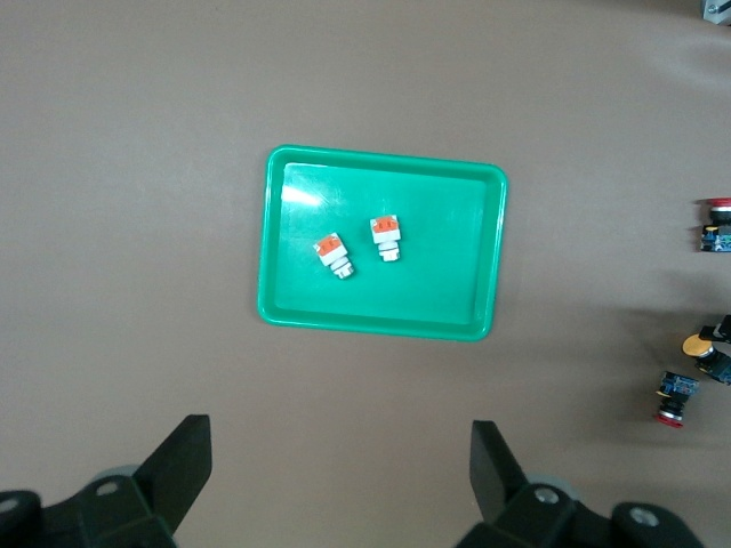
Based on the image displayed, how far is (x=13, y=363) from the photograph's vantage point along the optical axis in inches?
25.76

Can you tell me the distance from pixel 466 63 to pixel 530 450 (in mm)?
590

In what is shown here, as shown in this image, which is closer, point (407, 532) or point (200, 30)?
point (200, 30)

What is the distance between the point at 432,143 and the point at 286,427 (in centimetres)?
47.7

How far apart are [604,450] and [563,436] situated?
0.235 ft

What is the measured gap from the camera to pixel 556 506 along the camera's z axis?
0.101 meters

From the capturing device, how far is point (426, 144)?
25.08 inches

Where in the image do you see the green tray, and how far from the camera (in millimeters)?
[441, 292], 659 millimeters

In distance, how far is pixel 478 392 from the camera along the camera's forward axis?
0.677 meters

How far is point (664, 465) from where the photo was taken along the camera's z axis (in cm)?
69.8

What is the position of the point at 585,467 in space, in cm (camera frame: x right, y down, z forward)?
(34.2, 29.9, 69.5)

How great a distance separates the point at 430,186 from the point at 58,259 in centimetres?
55.1

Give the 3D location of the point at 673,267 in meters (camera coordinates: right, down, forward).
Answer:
(0.461, -0.017, 0.665)

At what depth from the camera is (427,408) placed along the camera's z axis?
678 millimetres

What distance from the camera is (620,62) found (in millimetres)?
632

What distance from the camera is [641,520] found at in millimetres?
95

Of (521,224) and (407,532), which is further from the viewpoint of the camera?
(407,532)

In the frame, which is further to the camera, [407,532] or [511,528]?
[407,532]
